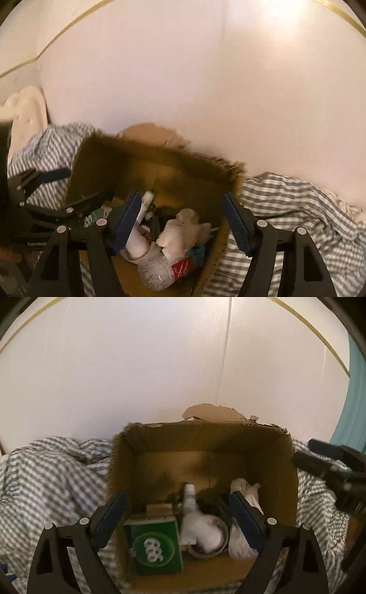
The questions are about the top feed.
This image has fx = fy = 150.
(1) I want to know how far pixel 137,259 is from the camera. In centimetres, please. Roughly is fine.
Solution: Maybe 17 cm.
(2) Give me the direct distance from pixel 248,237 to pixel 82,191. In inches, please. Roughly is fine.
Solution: About 10 in apart.
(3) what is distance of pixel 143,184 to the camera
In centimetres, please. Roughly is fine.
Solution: It's roughly 28 cm from the lens.
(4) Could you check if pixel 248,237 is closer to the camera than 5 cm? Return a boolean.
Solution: False
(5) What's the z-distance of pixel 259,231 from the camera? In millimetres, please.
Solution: The camera is 66 mm from pixel 259,231.
